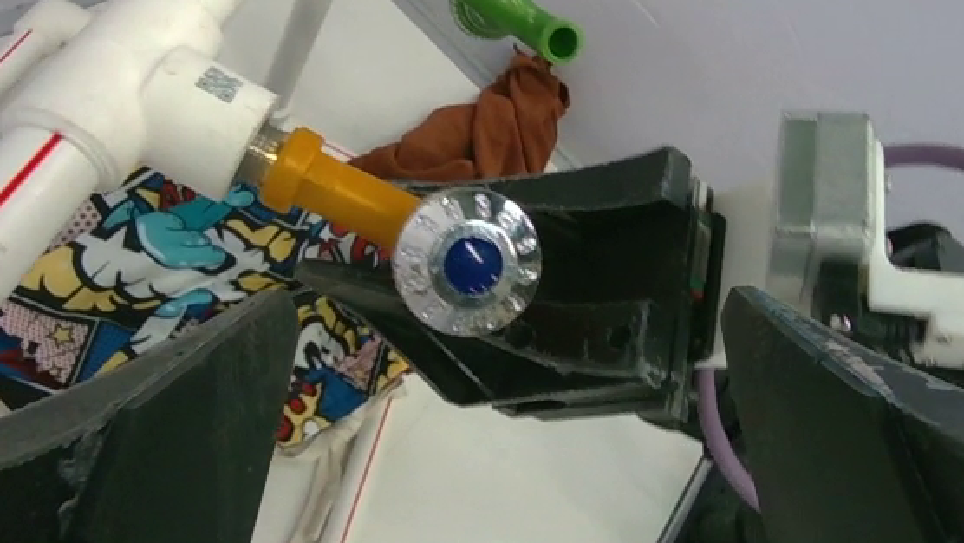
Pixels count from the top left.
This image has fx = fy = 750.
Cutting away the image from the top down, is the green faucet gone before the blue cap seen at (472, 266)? yes
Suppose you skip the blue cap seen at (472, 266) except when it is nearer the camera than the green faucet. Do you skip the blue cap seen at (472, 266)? no
